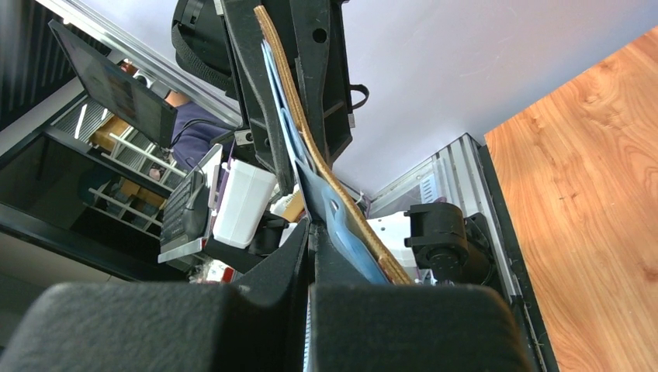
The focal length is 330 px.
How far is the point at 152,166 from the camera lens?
13.387 feet

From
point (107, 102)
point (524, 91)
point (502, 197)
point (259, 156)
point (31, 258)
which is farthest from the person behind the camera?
point (31, 258)

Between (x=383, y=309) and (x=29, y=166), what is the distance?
4.908 m

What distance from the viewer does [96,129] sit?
379.8cm

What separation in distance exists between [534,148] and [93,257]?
416.6 cm

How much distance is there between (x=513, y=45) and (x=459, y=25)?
0.098 m

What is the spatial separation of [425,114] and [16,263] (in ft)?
14.321

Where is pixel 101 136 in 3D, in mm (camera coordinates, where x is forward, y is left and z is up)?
(3809, 2584, 554)

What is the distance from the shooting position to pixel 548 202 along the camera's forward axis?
18.47 inches

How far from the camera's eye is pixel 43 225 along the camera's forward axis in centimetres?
332.7

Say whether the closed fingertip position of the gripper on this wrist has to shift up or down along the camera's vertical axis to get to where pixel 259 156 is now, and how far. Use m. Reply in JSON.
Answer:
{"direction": "up", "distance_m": 0.036}

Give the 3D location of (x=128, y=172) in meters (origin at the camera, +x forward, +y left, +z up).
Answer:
(4.047, 2.408, 0.142)

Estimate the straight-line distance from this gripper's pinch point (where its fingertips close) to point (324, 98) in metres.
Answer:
0.084

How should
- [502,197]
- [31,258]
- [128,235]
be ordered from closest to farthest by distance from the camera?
[502,197], [31,258], [128,235]

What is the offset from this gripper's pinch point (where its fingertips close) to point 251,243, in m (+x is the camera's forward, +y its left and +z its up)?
(0.353, 0.105, -0.070)

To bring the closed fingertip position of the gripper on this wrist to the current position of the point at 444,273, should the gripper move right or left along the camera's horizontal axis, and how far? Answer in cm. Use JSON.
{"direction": "right", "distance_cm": 15.9}

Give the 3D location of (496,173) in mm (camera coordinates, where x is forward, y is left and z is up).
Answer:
(570, -292, 17)

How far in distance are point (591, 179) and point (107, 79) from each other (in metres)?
0.759

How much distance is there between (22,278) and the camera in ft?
11.141

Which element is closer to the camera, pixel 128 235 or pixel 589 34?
pixel 589 34

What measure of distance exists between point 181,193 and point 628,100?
0.797 meters

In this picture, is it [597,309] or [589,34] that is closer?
[597,309]

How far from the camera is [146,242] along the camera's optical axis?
418.3 centimetres

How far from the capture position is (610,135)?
17.65 inches

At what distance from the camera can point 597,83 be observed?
506mm

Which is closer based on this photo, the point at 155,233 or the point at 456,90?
the point at 456,90

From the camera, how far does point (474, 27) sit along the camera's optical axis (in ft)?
1.784
